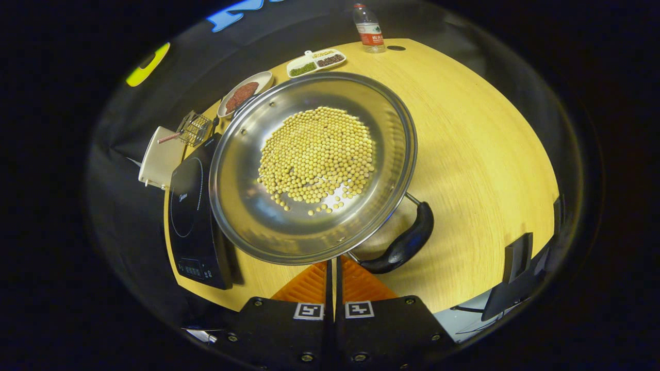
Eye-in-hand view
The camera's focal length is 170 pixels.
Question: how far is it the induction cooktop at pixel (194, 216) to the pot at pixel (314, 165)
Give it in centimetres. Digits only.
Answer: 25.2

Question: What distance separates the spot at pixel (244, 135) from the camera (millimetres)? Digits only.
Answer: 224

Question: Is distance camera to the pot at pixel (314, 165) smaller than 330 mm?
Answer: Yes.

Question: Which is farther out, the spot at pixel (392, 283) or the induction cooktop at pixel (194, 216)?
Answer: induction cooktop at pixel (194, 216)

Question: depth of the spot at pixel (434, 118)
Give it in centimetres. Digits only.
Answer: 20.3

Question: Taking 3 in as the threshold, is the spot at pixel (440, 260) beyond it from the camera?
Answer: Yes.

